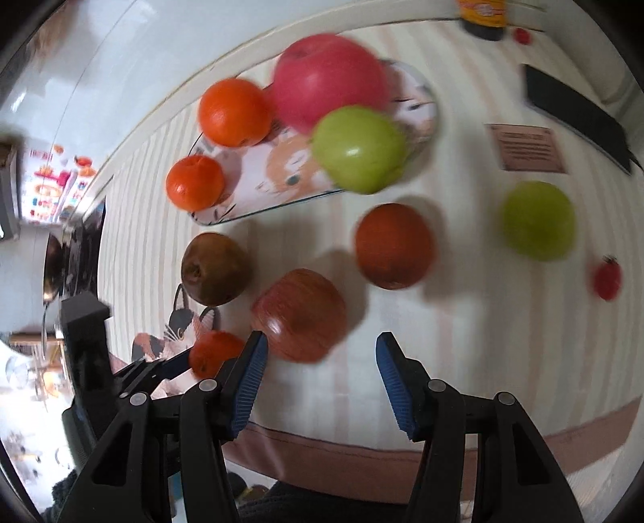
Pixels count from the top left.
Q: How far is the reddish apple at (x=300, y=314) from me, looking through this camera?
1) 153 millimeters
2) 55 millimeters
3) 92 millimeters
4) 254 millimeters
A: 1)
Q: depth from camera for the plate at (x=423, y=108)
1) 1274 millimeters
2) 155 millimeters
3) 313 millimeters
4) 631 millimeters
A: 2)
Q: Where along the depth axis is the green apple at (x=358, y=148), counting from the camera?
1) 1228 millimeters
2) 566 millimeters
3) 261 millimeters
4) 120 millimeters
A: 4)
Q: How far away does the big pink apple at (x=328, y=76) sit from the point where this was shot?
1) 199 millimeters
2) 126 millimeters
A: 2)
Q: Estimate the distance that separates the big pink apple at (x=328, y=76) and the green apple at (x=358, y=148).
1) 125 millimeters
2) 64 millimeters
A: 2)
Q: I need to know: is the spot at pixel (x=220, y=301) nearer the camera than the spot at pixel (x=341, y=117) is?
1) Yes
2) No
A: 2)
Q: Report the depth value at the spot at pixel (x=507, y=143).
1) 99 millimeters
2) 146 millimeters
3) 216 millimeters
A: 2)
